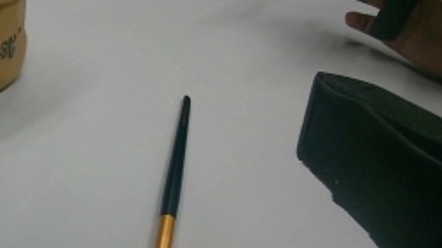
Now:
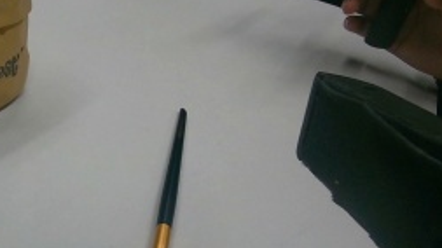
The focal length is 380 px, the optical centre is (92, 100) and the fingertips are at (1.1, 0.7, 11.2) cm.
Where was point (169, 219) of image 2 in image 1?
[173, 211]
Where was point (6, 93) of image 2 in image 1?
[2, 76]
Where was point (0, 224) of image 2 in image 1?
out of view
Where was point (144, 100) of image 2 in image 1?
[146, 86]
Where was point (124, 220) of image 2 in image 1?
[126, 211]
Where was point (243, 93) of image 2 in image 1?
[248, 81]
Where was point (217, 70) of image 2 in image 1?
[221, 57]
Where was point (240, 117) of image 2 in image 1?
[245, 106]
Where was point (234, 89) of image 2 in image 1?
[239, 77]
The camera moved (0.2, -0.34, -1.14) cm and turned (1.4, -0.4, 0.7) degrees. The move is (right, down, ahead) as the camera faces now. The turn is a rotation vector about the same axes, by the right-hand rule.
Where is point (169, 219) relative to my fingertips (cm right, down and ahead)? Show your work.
Match in image 1: (173, 211)
Lens distortion: small
Corrected for the turn = (173, 211) rotated by (-1.4, 0.4, -0.7) degrees = (178, 220)
Disparity in x = 178 - 169 = 9 px, too small to triangulate
Depth by eye: about 18.4 cm
Right of the camera = (x - centre x) * depth / focal length = (169 - 92) * 18.4 / 380 = 3.7 cm
Down from the camera = (y - centre y) * depth / focal length = (219 - 100) * 18.4 / 380 = 5.8 cm
From the fingertips = (right, down, depth) - fingertips = (3.7, 5.8, 18.4) - (1.1, 0.7, 11.2) = (2.6, 5.1, 7.2) cm
Would closing now pinch that exact spot? no
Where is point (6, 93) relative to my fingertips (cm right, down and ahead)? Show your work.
Match in image 1: (2, 76)
Lens distortion: small
Corrected for the turn = (2, 76) rotated by (-1.4, 0.4, -0.7) degrees = (5, 86)
Disparity in y = 86 - 93 = -7 px, too small to triangulate
Depth by eye: about 23.5 cm
Right of the camera = (x - centre x) * depth / focal length = (6 - 92) * 23.5 / 380 = -5.3 cm
Down from the camera = (y - centre y) * depth / focal length = (93 - 100) * 23.5 / 380 = -0.4 cm
From the fingertips = (right, down, depth) - fingertips = (-5.3, -0.4, 23.5) - (1.1, 0.7, 11.2) = (-6.4, -1.1, 12.3) cm
Would closing now pinch that exact spot? no
